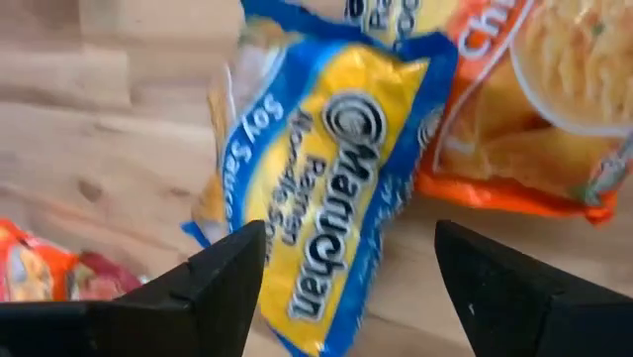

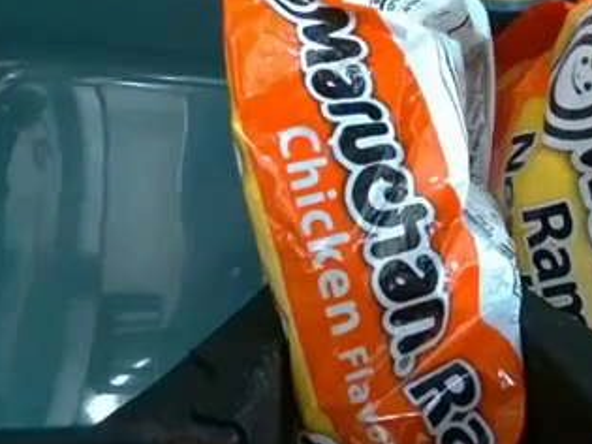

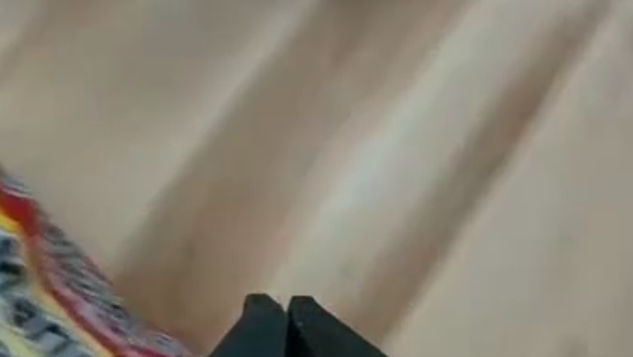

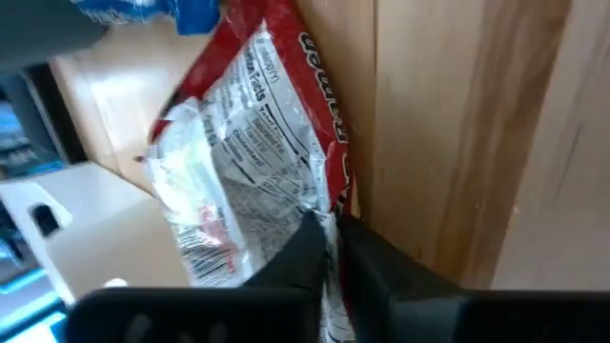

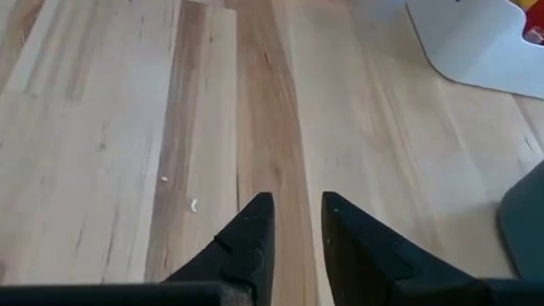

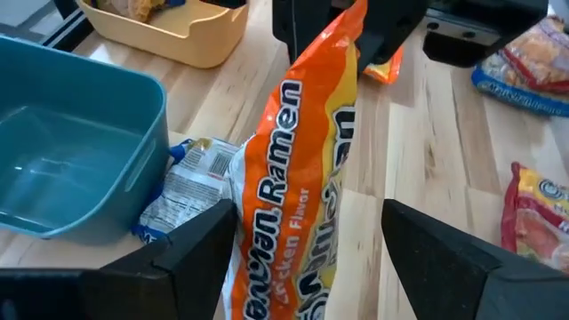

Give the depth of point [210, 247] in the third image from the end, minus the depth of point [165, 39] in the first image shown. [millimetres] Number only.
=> -76
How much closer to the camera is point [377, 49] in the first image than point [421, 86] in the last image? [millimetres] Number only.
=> 287
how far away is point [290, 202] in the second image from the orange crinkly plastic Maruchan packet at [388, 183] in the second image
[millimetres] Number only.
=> 13
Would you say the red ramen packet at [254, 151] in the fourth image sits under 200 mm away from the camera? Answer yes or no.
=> Yes
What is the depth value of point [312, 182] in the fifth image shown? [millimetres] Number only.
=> 230
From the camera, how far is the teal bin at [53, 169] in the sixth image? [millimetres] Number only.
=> 271
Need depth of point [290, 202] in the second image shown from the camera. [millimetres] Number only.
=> 78
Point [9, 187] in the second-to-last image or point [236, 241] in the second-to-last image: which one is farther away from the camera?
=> point [9, 187] in the second-to-last image
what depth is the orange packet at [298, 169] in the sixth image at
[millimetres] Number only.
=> 88
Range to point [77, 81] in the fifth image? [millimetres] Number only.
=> 218
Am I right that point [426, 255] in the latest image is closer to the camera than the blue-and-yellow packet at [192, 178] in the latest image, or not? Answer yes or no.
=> Yes
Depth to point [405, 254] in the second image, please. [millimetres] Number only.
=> 77
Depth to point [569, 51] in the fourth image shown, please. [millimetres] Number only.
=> 66
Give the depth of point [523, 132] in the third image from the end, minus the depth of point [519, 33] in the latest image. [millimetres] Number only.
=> -63
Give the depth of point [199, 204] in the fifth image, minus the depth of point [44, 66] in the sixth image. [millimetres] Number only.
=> -55
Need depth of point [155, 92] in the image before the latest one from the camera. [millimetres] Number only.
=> 231
